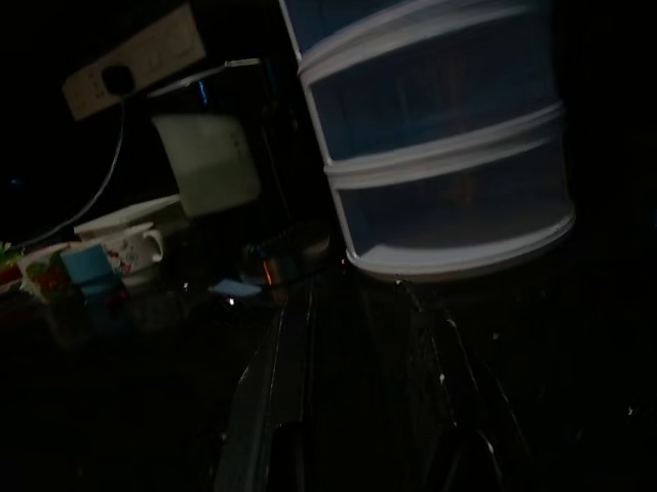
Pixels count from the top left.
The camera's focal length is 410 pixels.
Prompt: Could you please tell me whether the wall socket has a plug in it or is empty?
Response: It has a plug in it.

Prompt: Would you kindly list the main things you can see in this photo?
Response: A tiered white-framed container, cups, a wall socket with a plug and cable, a pale jug-like shape, a small light-blue item, and dark gripper fingers.

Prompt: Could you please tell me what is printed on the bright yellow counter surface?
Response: The surface is actually dark, not bright yellow, and no print can be made out on it.

Prompt: The point at [271, 108] or the point at [132, 229]: which one is farther away from the camera?
Response: That would be the point at [132, 229].

